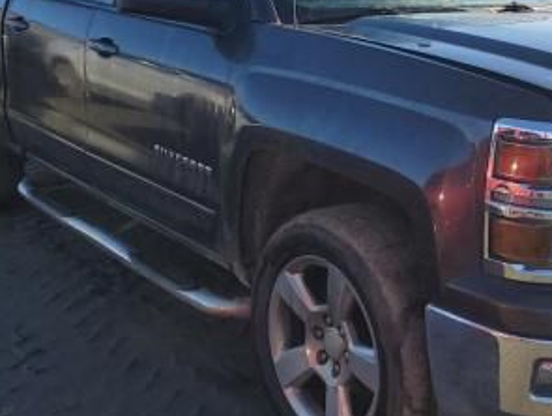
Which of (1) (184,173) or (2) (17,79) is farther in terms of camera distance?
(2) (17,79)

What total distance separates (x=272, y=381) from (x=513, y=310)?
1239 mm

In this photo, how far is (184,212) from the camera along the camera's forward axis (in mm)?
3840

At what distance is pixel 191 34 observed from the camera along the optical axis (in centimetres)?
370

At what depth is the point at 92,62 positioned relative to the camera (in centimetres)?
439

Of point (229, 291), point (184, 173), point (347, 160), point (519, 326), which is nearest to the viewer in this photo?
point (519, 326)

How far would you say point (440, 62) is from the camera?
2.69 meters

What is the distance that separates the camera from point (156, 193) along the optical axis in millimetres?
4015

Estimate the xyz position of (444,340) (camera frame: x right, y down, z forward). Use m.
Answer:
(0.45, 0.36, 2.51)

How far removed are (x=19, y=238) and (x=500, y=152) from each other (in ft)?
13.1

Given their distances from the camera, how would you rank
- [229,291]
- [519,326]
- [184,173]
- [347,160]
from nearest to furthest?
[519,326], [347,160], [184,173], [229,291]

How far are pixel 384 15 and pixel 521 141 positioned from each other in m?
1.26

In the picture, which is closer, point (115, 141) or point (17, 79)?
point (115, 141)

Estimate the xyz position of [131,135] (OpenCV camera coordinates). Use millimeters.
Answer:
(-620, -315, 4135)

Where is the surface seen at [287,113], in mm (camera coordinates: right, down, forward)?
(39, -317, 3138)

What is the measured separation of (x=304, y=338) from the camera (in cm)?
329

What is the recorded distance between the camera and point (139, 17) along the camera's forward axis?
161 inches

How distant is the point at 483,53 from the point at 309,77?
0.60 m

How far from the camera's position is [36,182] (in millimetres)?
5501

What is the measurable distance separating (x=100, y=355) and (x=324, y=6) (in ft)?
5.92

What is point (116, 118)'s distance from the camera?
423 cm

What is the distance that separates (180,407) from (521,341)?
5.62 feet

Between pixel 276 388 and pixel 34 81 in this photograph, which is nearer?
pixel 276 388
